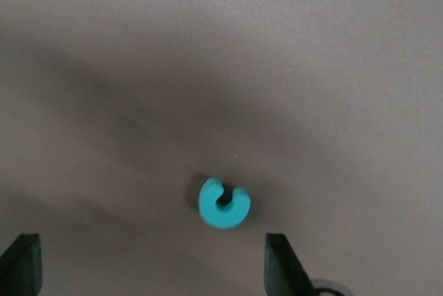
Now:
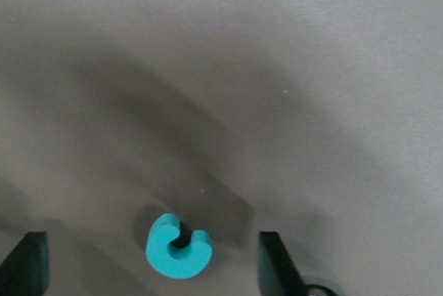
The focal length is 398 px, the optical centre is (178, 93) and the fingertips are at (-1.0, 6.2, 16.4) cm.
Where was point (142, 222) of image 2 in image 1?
[193, 186]
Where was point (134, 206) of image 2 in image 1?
[184, 174]
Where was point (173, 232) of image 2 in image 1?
[218, 192]
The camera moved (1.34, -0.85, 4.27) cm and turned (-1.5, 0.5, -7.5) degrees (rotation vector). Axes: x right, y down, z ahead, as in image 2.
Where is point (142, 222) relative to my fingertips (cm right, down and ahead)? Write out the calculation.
Same point in image 1: (193, 186)
Lens distortion: small
With the camera's turn undone = (193, 186) rotated by (1.5, -0.5, 7.5) degrees = (178, 176)
Shift in y = 176 − 222 = -46 px
Pixels from centre = 176 − 93 = 83 px
Depth = (focal length × move down − pixels from centre × move ahead) ÷ shift = (398 × (-0.85) − 83 × 4.27) ÷ (-46) = (-338.3 − 354.41) ÷ (-46) = -692.71 ÷ (-46) = 15.1 cm
Right of the camera = (x − centre x) × depth ÷ focal length = (142 − 178) × 15.1 ÷ 398 = -1.4 cm
Down from the camera = (y − centre y) × depth ÷ focal length = (222 − 93) × 15.1 ÷ 398 = 4.9 cm
Offset = (right, down, depth) − fingertips = (-1.4, 4.9, 15.1) − (-1.0, 6.2, 16.4) = (-0.4, -1.3, -1.3) cm
Between the fingers? maybe
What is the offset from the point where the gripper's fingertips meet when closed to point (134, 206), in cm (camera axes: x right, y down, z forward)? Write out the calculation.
Same point in image 1: (184, 174)
Lens distortion: small
With the camera's turn undone = (184, 174) rotated by (1.5, -0.5, 7.5) degrees = (171, 163)
Shift in y = 163 − 206 = -43 px
Pixels from centre = 163 − 93 = 70 px
Depth = (focal length × move down − pixels from centre × move ahead) ÷ shift = (398 × (-0.85) − 70 × 4.27) ÷ (-43) = (-338.3 − 298.9) ÷ (-43) = -637.2 ÷ (-43) = 14.8 cm
Right of the camera = (x − centre x) × depth ÷ focal length = (134 − 178) × 14.8 ÷ 398 = -1.6 cm
Down from the camera = (y − centre y) × depth ÷ focal length = (206 − 93) × 14.8 ÷ 398 = 4.2 cm
Offset = (right, down, depth) − fingertips = (-1.6, 4.2, 14.8) − (-1.0, 6.2, 16.4) = (-0.6, -2.0, -1.6) cm
Between the fingers? no
